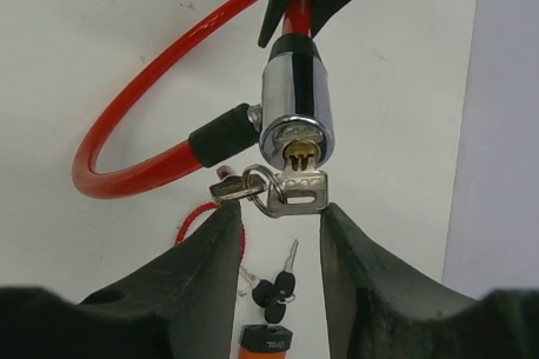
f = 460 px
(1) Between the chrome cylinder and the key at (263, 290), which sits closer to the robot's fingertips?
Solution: the chrome cylinder
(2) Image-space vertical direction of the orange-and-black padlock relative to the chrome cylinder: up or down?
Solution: down
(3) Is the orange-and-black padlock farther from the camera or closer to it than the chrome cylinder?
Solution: farther
